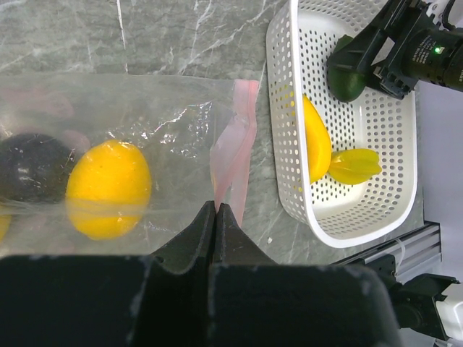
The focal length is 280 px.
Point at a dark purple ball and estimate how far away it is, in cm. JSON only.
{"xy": [29, 166], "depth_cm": 27.0}
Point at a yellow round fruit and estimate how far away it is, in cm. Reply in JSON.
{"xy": [109, 184], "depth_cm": 24.2}
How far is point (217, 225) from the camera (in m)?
0.11
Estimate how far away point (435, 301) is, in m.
0.38
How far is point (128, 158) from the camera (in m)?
0.25
